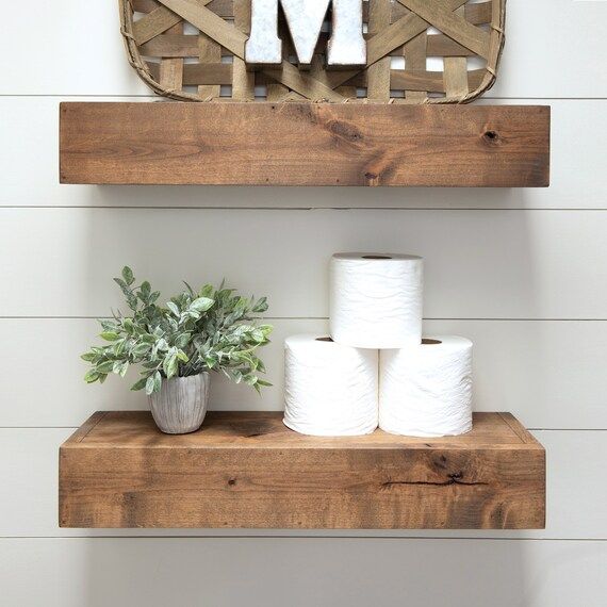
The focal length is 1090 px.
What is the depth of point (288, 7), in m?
1.317
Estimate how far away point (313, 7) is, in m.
1.314
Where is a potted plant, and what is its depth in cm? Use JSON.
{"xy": [180, 347], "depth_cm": 126.0}
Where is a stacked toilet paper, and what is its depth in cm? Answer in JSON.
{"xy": [378, 358], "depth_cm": 131.2}
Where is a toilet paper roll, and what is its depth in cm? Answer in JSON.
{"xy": [329, 388], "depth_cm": 127.3}
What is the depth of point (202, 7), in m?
1.334
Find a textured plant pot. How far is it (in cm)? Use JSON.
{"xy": [181, 404], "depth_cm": 128.0}
